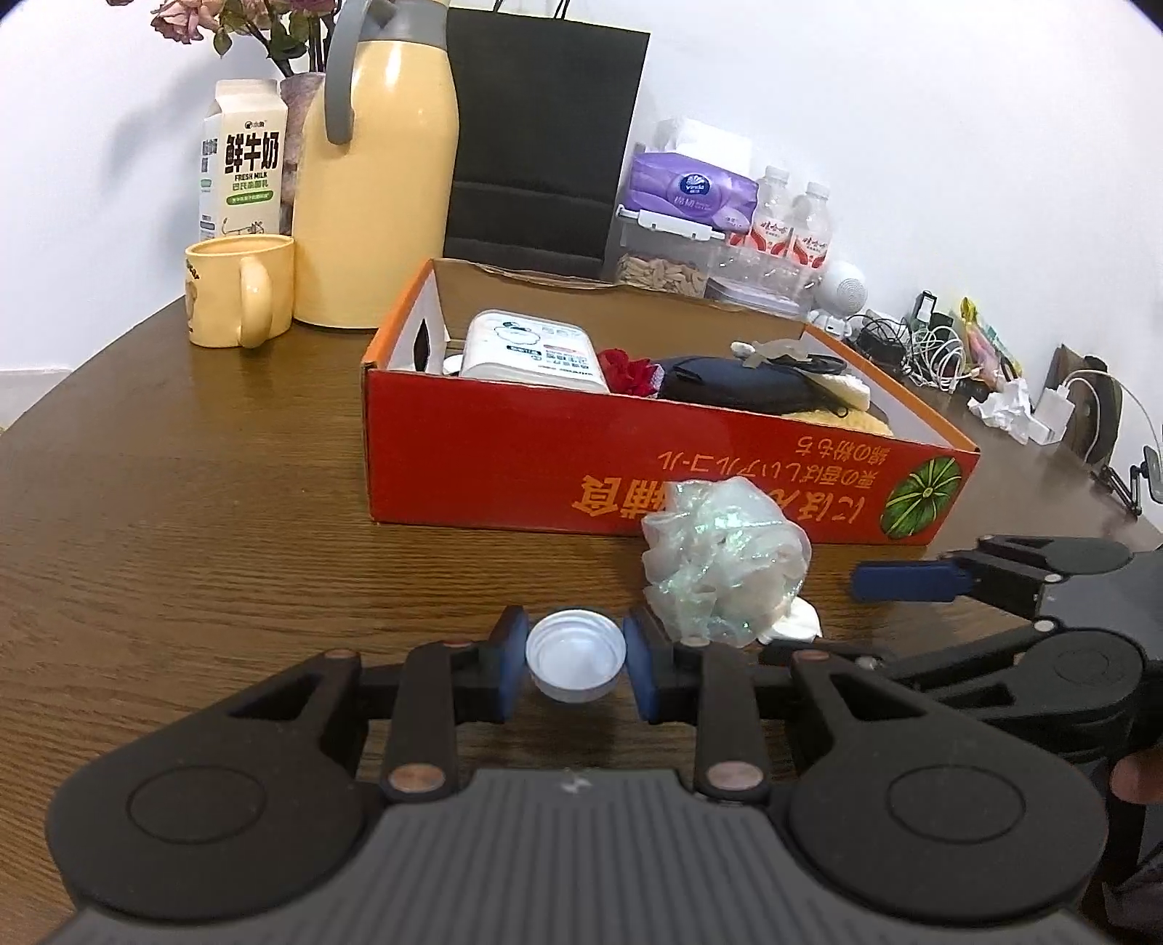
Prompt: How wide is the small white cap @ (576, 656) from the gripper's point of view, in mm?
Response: Looks like 23 millimeters.

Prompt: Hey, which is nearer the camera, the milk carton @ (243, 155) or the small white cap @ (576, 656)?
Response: The small white cap is closer.

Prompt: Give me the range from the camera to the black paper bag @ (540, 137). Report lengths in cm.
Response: 46.8 centimeters, roughly.

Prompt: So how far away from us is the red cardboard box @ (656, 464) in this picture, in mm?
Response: Depth: 221 millimeters.

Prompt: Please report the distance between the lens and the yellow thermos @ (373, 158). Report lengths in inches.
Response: Looks like 13.3 inches.

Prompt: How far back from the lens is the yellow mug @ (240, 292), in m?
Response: Estimated at 0.306 meters.

